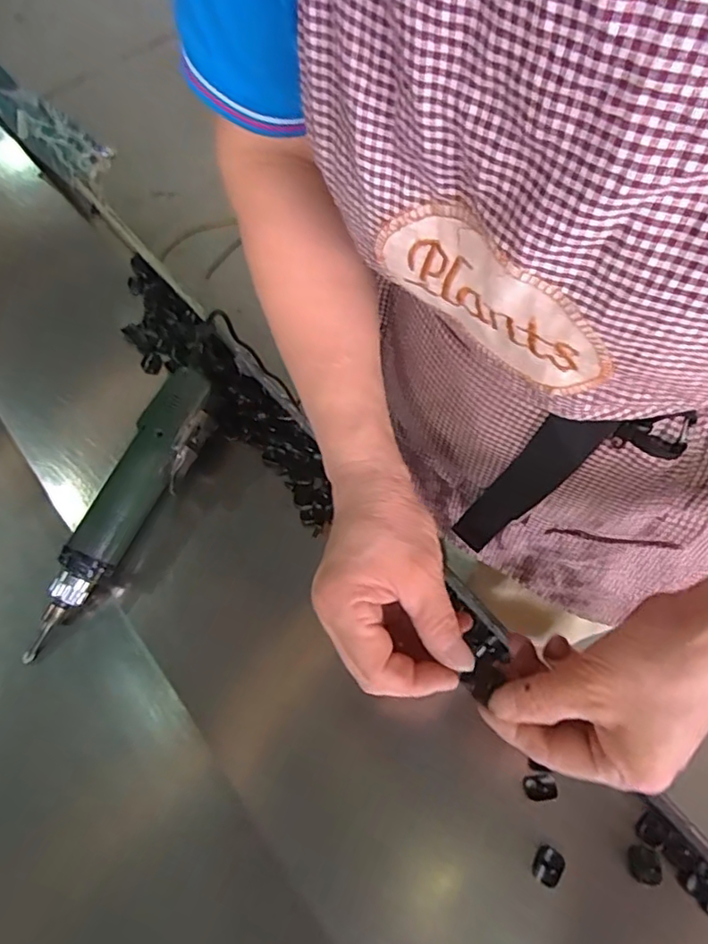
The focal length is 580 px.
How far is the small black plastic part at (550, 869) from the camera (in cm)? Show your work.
Edges: (555, 849), (539, 882)
True size parallel to the image plane ≈ 2.2 cm
Apparent size = √((555 - 539)² + (882 - 849)²) = 37 px
Distance = focal length · true size / apparent size = 580 · 2.2 / 37 = 34.5 cm
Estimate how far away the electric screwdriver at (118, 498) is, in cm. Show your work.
Edges: (207, 380), (23, 658)
True size parallel to the image plane ≈ 26.0 cm
Apparent size = √((207 - 23)² + (658 - 380)²) = 333 px
Distance = focal length · true size / apparent size = 580 · 26.0 / 333 = 45.3 cm
